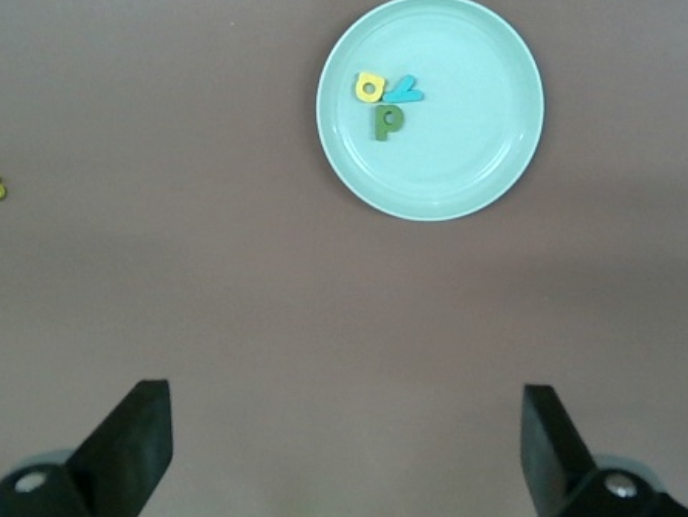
Teleop check: in the wrist view, should I jog up or down to line up with the blue plate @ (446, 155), and how far? (in m) -> 0.037 up
Given the gripper's current pointing direction, how far ahead of the fingertips is the blue plate? (in m) Leave out the unit. -> 0.395
Where does the blue plate sit, left or right, with respect to the gripper? -> right
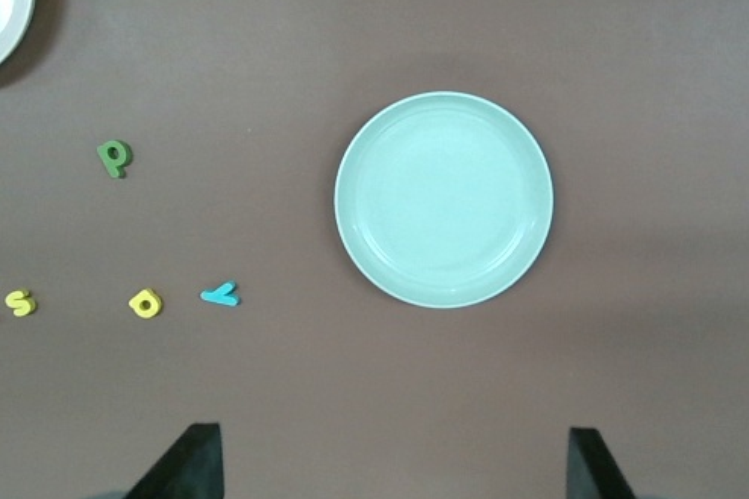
Teleop check: in the wrist view, should I jog up or down to line up with the blue plate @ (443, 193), and how far? (in m) -> 0.046 up
Given the gripper's current pointing direction, how far ahead of the fingertips is the blue plate? (in m) Leave out the unit. -> 0.398
Where does the blue plate sit, left or right, with respect to the gripper? -> right
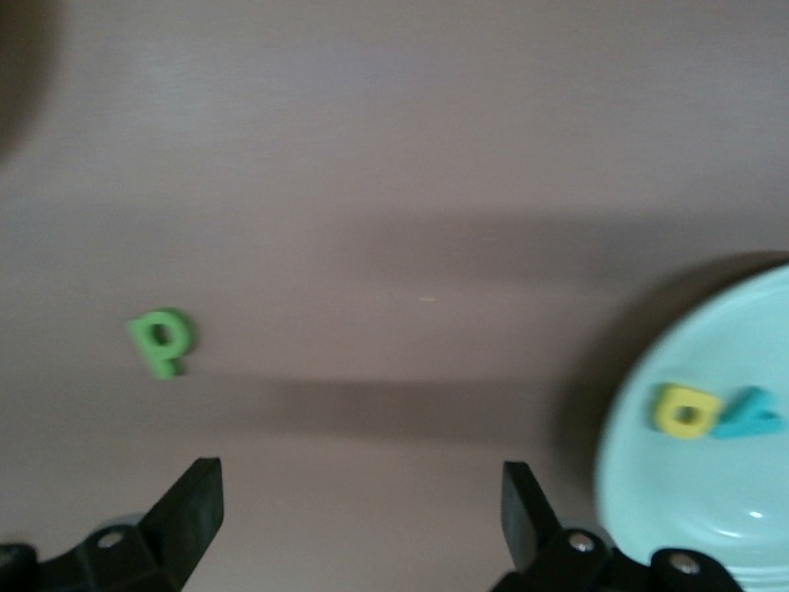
Teleop check: in the wrist view, should I jog up or down to line up with the blue plate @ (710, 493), and how far? (in m) -> 0.049 down
Given the gripper's current pointing direction, how far ahead of the fingertips is the blue plate? (in m) Leave out the unit. -> 0.071
Where does the blue plate sit, left or right, with respect to the gripper? -> right
